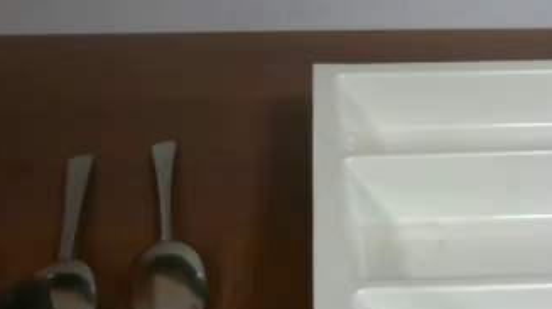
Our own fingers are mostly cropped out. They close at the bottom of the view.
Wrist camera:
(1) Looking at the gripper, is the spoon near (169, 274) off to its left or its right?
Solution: left
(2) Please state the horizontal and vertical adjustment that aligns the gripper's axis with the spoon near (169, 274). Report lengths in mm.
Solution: left by 83, down by 141
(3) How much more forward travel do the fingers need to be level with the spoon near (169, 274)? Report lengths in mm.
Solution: 161
